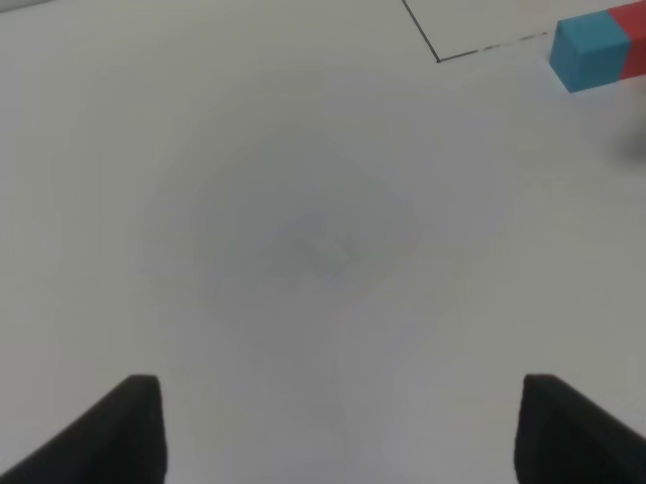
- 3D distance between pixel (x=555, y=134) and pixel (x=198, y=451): 37.4 centimetres
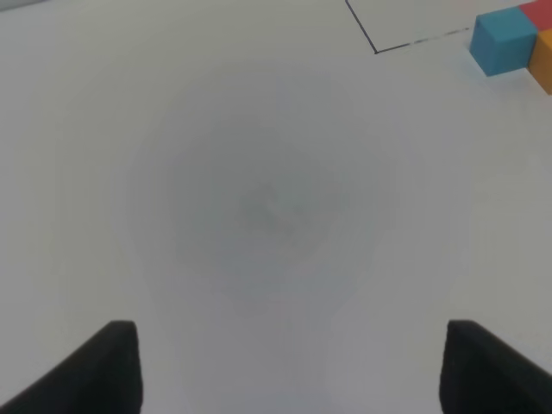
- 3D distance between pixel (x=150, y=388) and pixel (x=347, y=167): 31.4 centimetres
